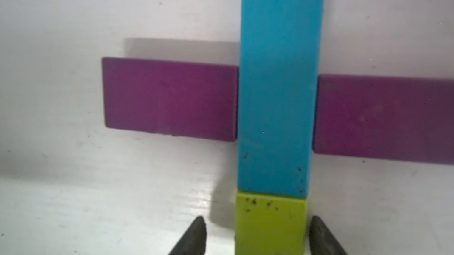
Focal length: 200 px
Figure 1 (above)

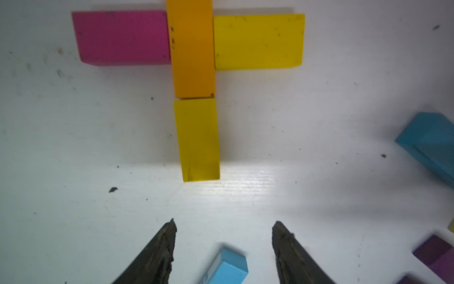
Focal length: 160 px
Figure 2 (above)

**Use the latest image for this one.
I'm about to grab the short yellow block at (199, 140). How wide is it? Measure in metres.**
Just about 0.030 m.

